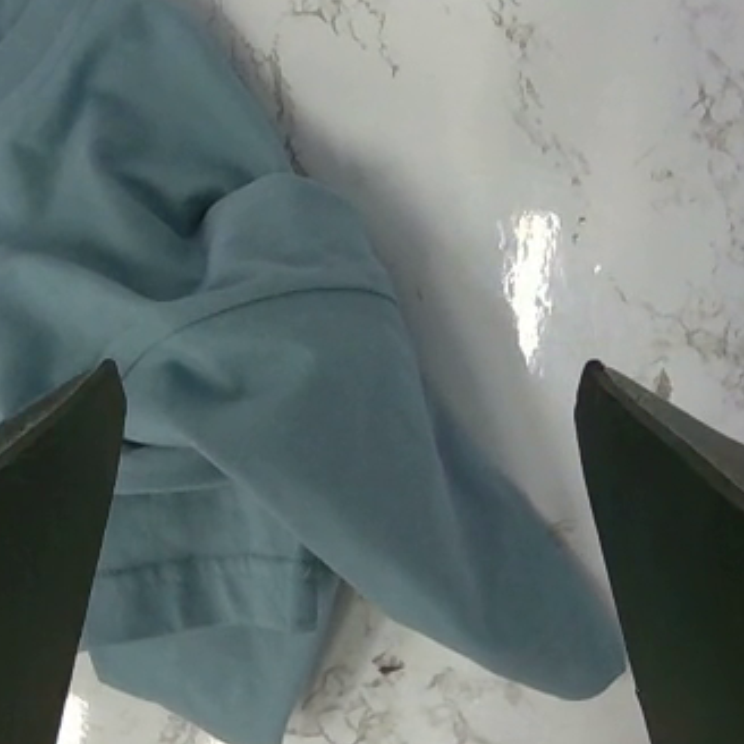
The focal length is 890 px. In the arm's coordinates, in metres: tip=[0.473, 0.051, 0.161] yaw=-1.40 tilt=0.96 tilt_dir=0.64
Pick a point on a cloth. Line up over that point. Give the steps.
Cloth: pixel (139, 225)
Where the gripper would land: (611, 315)
Offset right in the picture ≈ -0.160 m
Offset up in the picture ≈ 0.028 m
Picture right, in the arm's axes = (cos(yaw), sin(yaw)) = (cos(-1.40), sin(-1.40)) = (0.170, -0.985)
Picture up, in the arm's axes = (-sin(yaw), cos(yaw)) = (0.985, 0.170)
Move = offset right · picture right + offset up · picture up = -0.160 · (0.170, -0.985) + 0.028 · (0.985, 0.170) = (0.000, 0.162) m
New position = tip + move = (0.473, 0.051) + (0.000, 0.162) = (0.473, 0.213) m
Distance to move = √(0.000² + 0.162²) = 0.162 m
Lined up before the move (within 0.02 m)? 0.162 ≥ 0.02, so no
